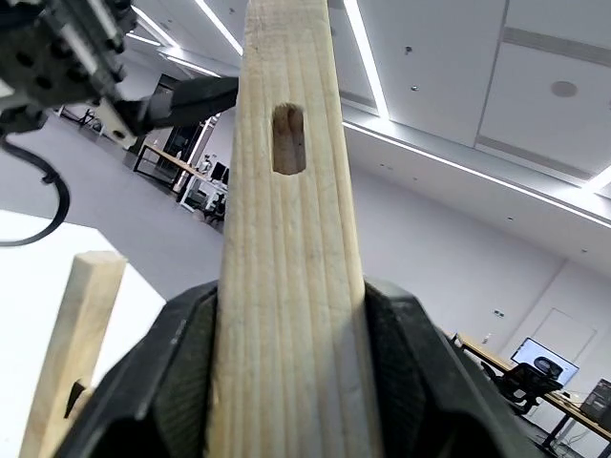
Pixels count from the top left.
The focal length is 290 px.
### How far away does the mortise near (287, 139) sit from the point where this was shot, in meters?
0.109 m

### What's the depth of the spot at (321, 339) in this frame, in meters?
0.074 m

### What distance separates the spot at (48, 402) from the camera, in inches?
5.9 in

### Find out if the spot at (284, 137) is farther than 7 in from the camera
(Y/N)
N

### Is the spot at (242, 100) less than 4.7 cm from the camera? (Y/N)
N

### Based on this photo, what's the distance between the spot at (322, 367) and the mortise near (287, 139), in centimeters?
8.1 cm

